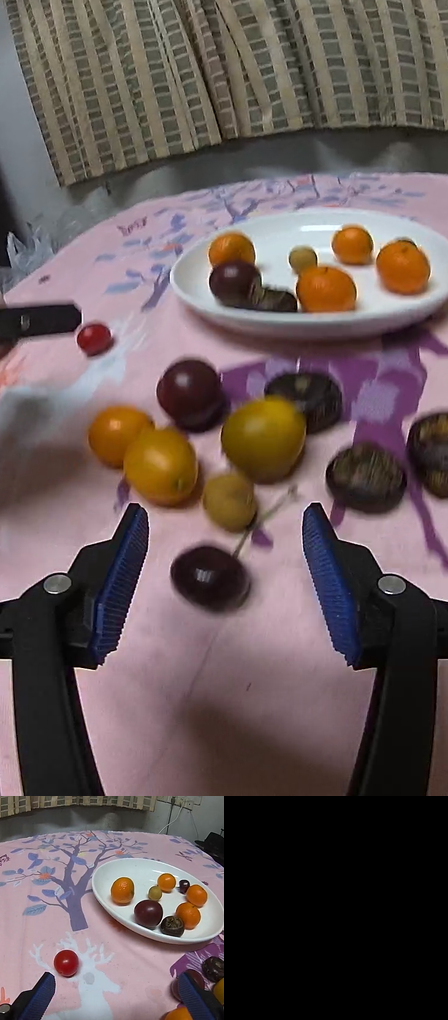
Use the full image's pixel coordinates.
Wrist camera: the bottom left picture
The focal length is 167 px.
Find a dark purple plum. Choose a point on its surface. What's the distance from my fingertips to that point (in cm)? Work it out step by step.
Where the fingertips would meet: at (115, 973), depth ≈ 13.1 cm
Dark purple plum: at (148, 913), depth ≈ 22.3 cm
Ahead = object depth - fingertip depth = 22.3 - 13.1 = 9.2 cm
Right of the fingertips ≈ 4.4 cm
Down from the fingertips ≈ -5.7 cm
Total distance = √(ahead² + right² + down²) = √(9.2² + 4.4² + (-5.7)²) = 11.7 cm
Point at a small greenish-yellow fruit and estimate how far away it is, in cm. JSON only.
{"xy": [155, 892], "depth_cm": 29.7}
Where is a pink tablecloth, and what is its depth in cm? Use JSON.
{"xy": [10, 925], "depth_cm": 22.1}
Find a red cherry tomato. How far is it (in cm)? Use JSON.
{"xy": [66, 963], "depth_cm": 17.7}
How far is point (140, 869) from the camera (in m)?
0.37
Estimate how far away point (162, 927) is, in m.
0.23
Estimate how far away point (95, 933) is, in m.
0.23
